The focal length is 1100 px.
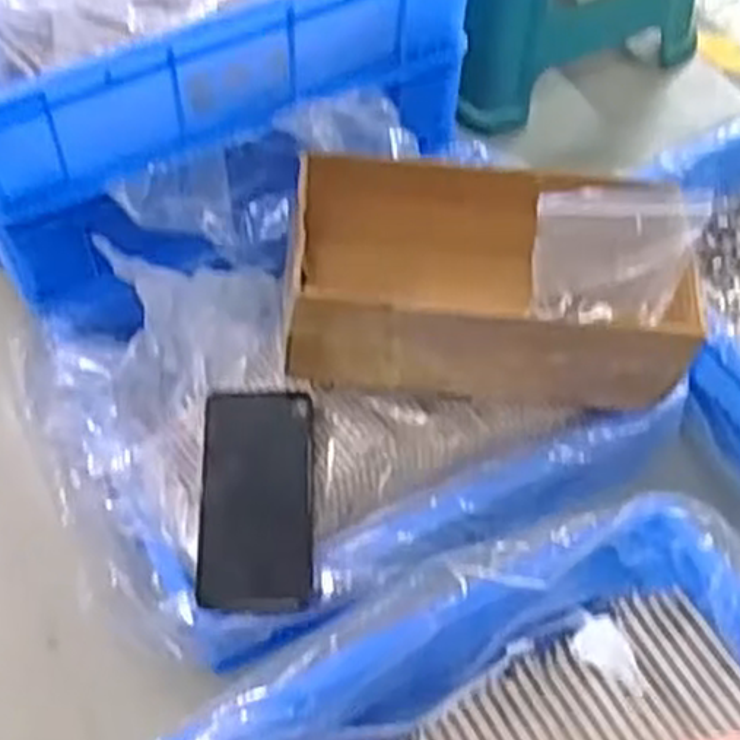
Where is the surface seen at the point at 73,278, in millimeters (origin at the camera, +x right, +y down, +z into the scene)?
(-236, -73, 869)

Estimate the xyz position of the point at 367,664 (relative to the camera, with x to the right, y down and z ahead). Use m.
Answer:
(-0.002, 0.192, 0.718)

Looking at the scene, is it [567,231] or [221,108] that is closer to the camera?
[567,231]

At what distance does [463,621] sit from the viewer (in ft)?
2.357

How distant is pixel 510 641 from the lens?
0.733 meters

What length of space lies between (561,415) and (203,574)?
283mm

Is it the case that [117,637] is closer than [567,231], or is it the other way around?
[567,231]

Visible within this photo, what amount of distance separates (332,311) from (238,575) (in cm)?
18.7

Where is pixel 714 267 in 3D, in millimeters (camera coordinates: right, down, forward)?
(311, -92, 1018)

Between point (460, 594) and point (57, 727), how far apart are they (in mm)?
329

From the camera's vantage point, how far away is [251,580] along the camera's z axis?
73.5 cm

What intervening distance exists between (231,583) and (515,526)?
0.687 ft

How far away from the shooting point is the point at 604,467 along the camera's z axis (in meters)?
0.818

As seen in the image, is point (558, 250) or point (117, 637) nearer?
point (558, 250)

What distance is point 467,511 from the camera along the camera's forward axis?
77.6 centimetres

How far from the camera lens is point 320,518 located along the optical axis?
76.5 centimetres

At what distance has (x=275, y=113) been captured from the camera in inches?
33.19

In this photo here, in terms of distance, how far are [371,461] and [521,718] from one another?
0.653 feet

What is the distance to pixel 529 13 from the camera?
1.062m

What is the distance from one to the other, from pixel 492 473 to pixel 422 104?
32.5 cm

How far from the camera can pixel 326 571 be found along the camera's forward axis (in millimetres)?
740
